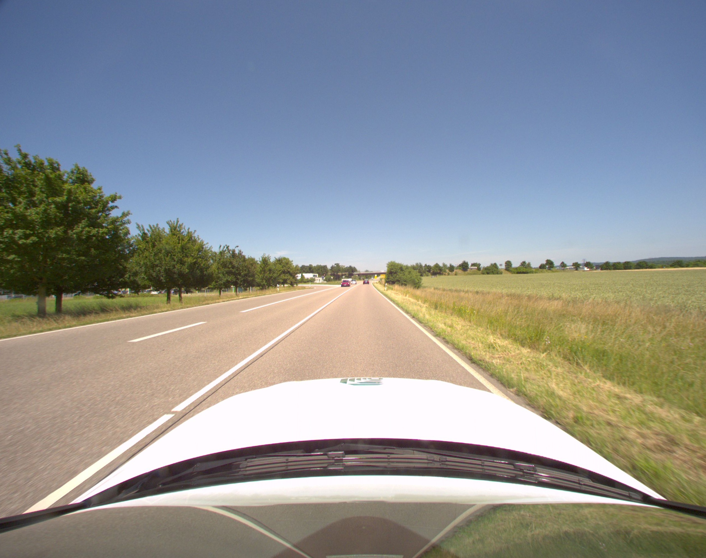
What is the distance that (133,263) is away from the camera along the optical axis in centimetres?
1992

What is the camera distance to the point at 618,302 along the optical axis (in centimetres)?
1243

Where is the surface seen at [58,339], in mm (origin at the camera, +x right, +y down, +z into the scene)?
(-8158, 1661, 7203)

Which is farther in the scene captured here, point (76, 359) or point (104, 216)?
point (104, 216)

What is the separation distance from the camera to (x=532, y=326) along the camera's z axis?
670 centimetres

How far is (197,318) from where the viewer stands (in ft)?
35.8

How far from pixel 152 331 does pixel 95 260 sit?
9517mm

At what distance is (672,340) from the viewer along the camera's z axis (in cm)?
639

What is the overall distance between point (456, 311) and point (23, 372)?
1274 centimetres

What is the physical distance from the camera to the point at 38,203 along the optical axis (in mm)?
11540

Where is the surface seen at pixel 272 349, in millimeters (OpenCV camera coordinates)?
(-1879, 1562, 5823)

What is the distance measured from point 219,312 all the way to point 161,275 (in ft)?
37.6

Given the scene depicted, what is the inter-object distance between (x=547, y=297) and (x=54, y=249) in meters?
26.8

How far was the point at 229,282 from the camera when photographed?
32.2 metres

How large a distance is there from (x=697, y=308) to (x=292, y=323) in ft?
48.8

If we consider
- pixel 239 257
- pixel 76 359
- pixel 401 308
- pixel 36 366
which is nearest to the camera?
pixel 36 366

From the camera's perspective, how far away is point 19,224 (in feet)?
36.5

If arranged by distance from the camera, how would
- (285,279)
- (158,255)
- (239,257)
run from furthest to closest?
(285,279) > (239,257) > (158,255)

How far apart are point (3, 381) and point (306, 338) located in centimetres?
497

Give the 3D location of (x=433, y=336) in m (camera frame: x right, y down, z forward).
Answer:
(1.95, 1.52, 6.84)

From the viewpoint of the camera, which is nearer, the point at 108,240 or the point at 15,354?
the point at 15,354

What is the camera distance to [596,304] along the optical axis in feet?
44.9

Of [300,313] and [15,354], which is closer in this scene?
[15,354]
